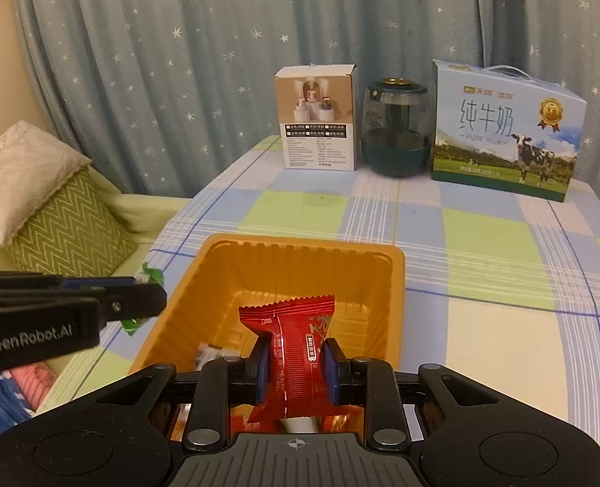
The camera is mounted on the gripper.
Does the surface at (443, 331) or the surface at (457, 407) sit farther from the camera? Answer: The surface at (443, 331) is further.
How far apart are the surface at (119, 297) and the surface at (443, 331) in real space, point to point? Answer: My estimate is 0.295 m.
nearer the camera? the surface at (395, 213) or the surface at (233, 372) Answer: The surface at (233, 372) is closest.
